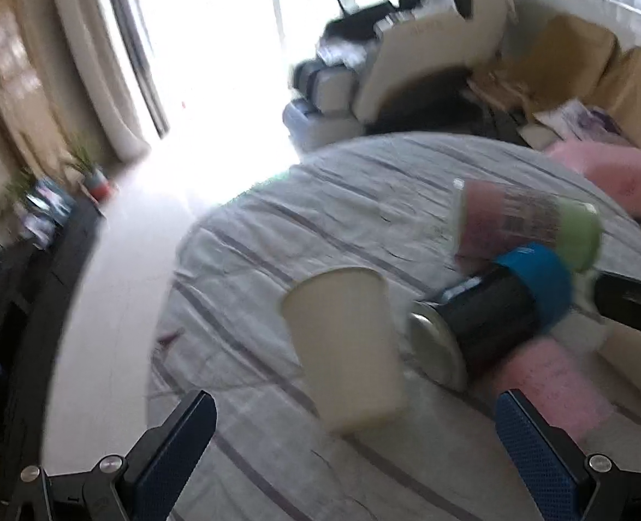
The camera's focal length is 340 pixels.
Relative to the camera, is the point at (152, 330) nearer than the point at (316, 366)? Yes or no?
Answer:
no
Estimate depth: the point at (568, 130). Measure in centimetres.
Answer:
94.3
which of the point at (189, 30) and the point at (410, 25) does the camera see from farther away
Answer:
point at (189, 30)
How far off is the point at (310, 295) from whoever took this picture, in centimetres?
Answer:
19.4
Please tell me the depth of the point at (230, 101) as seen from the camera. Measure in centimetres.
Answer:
256.0
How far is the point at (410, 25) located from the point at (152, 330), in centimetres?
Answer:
169.8
